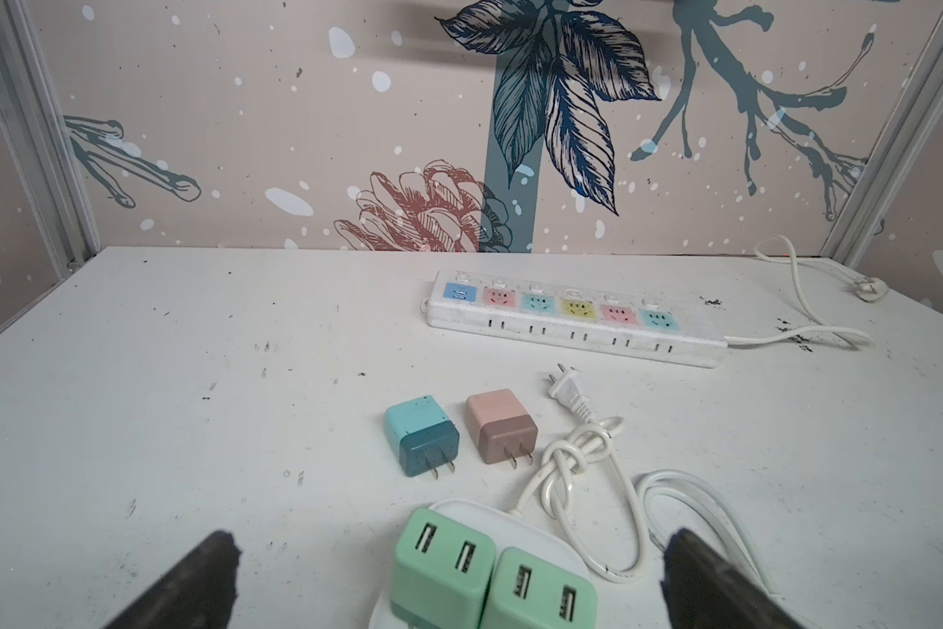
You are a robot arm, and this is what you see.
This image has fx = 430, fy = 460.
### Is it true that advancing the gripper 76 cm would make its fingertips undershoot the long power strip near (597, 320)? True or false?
False

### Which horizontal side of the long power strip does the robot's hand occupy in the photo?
Left

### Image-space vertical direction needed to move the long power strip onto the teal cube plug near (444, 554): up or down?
Down

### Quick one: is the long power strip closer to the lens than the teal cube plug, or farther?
Farther

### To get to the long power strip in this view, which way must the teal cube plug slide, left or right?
Right

